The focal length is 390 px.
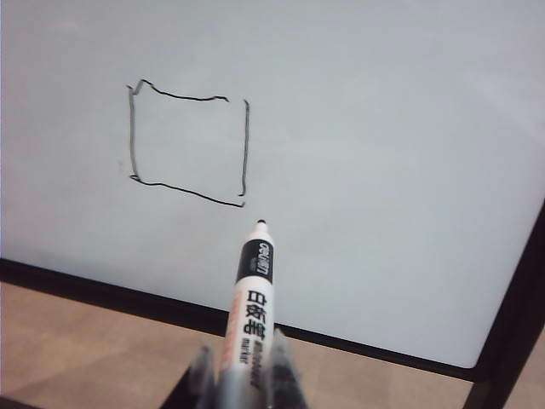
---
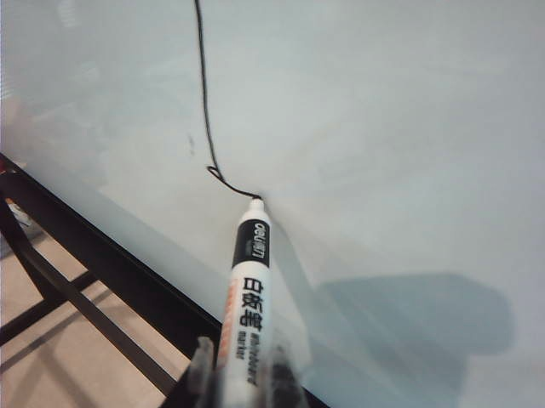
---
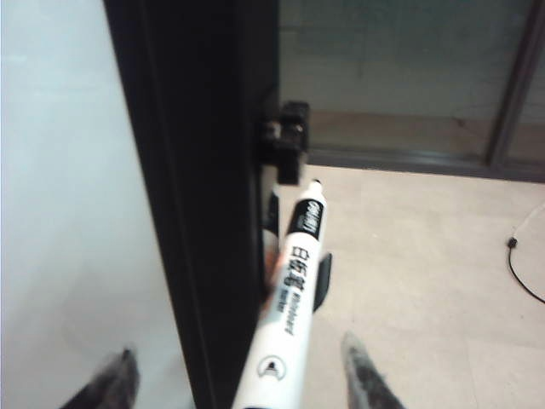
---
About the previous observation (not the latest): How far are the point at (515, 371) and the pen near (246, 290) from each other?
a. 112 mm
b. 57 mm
a
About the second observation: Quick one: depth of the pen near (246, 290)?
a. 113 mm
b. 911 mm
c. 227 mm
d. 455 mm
a
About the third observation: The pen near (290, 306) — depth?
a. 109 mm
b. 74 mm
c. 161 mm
a
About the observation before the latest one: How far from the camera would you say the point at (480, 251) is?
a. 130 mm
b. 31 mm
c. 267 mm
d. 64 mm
a
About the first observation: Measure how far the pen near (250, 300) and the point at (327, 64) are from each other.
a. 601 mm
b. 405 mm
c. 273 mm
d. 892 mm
c
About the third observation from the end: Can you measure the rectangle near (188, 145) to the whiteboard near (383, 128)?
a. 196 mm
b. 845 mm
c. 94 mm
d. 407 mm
a
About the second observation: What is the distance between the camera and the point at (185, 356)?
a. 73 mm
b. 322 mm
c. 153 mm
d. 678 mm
b
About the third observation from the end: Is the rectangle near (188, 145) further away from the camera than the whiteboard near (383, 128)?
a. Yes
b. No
a
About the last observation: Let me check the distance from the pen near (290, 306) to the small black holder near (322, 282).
28 mm.
